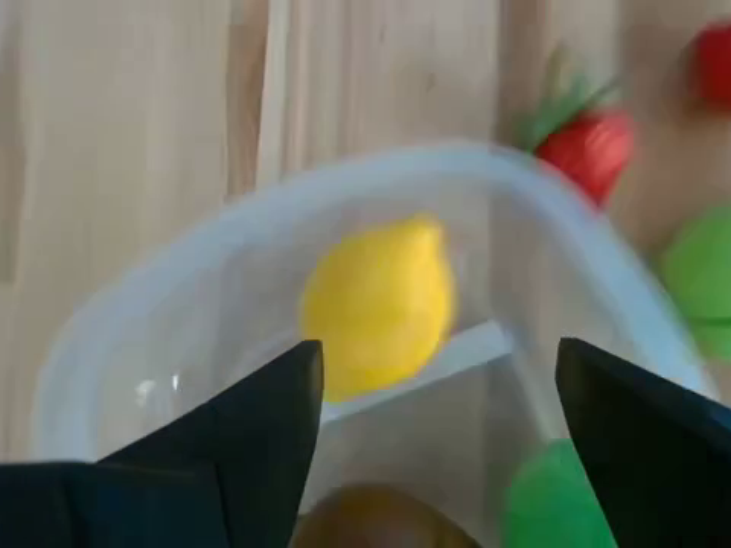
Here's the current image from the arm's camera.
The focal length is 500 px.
Question: How much lateral travel brings the tool tip in line with the strawberry near (590, 145)? Tell me briefly.
Answer: Something like 4.7 cm right.

Question: Across and up/down, how far is the yellow lemon near (378, 305) from where the TCP is pointing? Answer in a sentence.
Answer: Shift it 1.6 cm left and 0.3 cm up.

Question: In the gripper frame, what's the up/down move from the current aim to the strawberry near (590, 145)? Tell me briefly.
Answer: 4.0 cm up.

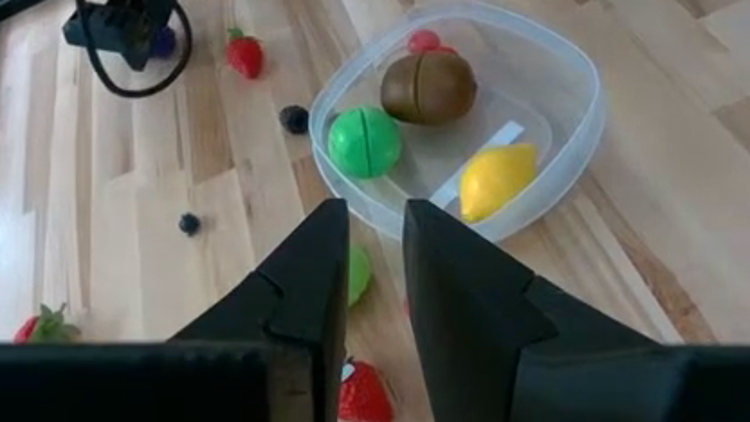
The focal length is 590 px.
Question: How much lateral travel brings the tool tip in line with the tub near (572, 85)? Tell me briefly.
Answer: Something like 15.6 cm right.

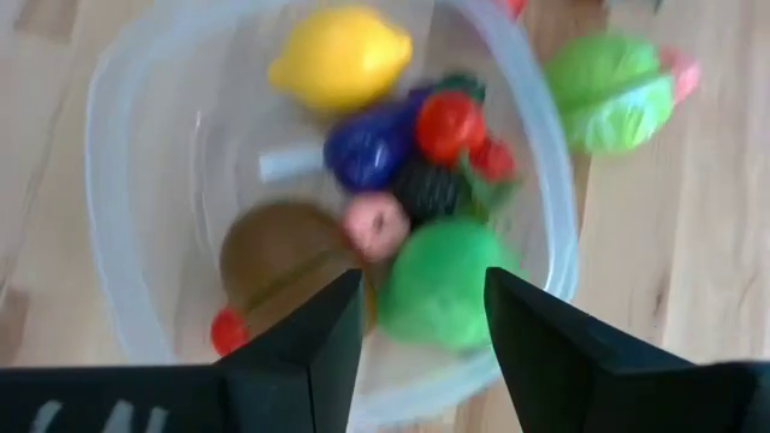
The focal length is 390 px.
Question: How much lateral travel brings the tool tip in line with the yellow lemon near (341, 54)? Tell me briefly.
Answer: Something like 3.1 cm left.

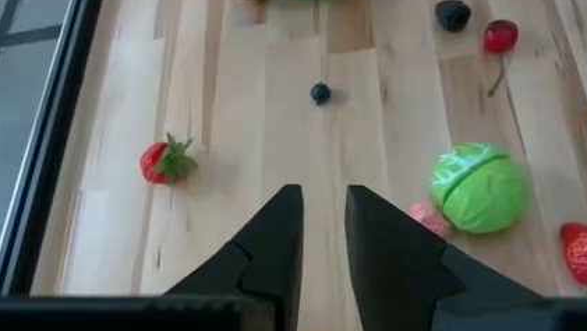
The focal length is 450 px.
Question: How much lateral travel brings the tool tip in line with the green ball near (481, 185)? Tell me briefly.
Answer: Something like 9.4 cm right.

